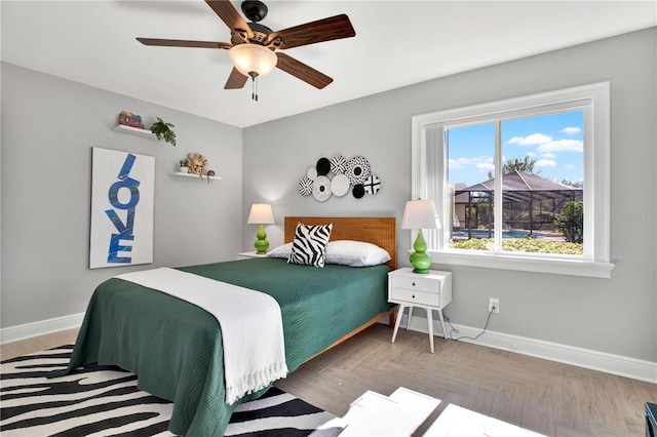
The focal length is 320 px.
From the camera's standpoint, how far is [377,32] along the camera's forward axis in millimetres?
2299

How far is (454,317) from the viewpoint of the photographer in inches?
118

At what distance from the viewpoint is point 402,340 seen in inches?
116

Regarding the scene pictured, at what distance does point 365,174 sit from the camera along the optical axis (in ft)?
11.7

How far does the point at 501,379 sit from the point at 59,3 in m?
3.82

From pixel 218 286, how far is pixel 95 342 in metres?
1.06

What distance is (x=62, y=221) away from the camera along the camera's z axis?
10.3ft

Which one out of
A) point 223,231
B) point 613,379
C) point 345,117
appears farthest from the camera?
point 223,231

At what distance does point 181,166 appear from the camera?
4.09 meters

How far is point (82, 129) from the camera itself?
3.27m

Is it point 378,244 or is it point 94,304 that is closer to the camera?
point 94,304

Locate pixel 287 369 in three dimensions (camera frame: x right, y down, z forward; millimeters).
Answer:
(-239, 891, 1893)

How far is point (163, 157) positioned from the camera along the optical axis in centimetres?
394

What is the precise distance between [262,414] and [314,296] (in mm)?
727

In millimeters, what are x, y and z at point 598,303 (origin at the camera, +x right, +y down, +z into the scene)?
(1998, 626, 2377)

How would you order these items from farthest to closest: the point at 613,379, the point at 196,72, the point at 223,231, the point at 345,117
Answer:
1. the point at 223,231
2. the point at 345,117
3. the point at 196,72
4. the point at 613,379

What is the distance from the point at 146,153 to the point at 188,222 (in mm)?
975

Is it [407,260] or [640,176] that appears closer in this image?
[640,176]

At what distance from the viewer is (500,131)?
9.43 feet

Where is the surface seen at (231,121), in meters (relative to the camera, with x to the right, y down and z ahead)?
(-1.38, -1.38, 4.58)

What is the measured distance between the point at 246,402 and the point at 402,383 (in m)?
1.02

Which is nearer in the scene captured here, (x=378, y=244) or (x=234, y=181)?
(x=378, y=244)

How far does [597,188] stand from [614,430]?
1.57m
